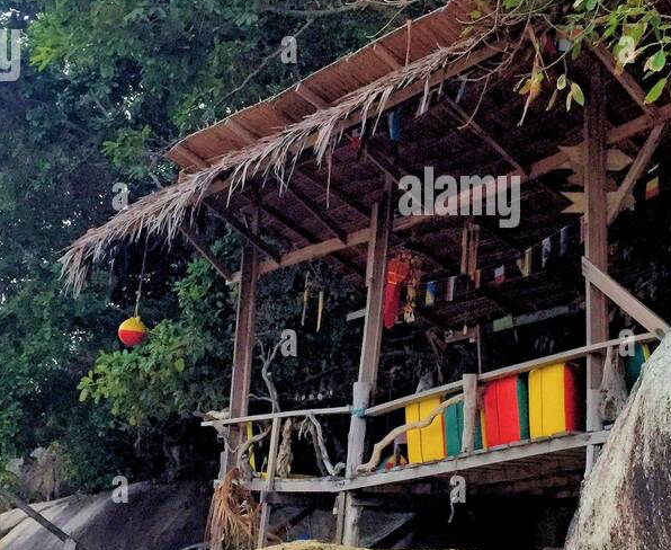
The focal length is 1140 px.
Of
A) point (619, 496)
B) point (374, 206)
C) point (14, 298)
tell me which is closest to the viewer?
point (619, 496)

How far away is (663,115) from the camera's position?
30.4 ft

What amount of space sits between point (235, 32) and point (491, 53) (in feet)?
23.3

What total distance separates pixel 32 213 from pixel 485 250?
919 centimetres

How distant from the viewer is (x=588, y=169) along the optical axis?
9372mm

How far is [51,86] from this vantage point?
19.4m

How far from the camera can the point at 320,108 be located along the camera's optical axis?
10.9m

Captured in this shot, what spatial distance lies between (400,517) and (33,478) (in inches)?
425

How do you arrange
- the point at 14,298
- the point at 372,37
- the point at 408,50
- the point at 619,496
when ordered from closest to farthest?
the point at 619,496, the point at 408,50, the point at 372,37, the point at 14,298

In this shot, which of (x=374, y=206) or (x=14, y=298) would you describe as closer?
(x=374, y=206)

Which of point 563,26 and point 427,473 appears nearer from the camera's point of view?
point 563,26

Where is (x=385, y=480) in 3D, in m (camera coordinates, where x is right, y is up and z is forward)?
(0.47, -1.88, 10.53)

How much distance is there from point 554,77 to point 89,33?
8.10 m

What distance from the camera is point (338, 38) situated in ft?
49.2

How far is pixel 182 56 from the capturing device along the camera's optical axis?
15429mm

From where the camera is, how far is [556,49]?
354 inches

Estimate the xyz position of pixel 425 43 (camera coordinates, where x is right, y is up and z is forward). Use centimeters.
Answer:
(75, 193, 948)

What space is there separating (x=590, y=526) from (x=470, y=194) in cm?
559

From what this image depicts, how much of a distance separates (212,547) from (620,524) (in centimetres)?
627

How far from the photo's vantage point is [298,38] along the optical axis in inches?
587

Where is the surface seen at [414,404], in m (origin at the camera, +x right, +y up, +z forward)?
(0.78, -1.25, 11.11)

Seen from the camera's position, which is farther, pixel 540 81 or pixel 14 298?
pixel 14 298

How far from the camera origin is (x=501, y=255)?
12.9 meters
